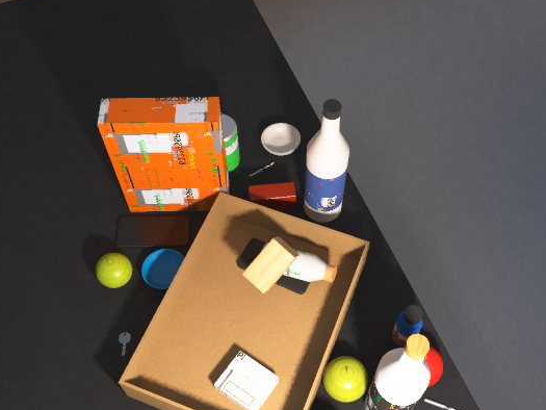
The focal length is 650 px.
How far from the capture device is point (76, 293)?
1.22 metres

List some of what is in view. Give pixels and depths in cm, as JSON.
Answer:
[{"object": "bottle", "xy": [407, 326], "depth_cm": 107.3}]

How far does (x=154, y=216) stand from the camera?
1.29 meters

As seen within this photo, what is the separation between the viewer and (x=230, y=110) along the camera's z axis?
4.763 feet

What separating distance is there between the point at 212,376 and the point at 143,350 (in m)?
0.13

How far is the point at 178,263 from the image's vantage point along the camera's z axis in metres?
1.24

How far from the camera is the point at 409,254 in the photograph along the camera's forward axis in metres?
2.02

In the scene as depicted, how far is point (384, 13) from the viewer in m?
2.61

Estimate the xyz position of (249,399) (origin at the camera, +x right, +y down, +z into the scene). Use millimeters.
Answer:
(-40, 324, 1072)

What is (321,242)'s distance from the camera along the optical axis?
1.24 metres

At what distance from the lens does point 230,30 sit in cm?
158.8

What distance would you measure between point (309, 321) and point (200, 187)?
1.067ft

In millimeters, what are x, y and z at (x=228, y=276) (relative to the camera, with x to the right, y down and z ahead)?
(-85, 135, 1227)

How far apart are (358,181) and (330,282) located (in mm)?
1000

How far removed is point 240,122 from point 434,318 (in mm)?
890
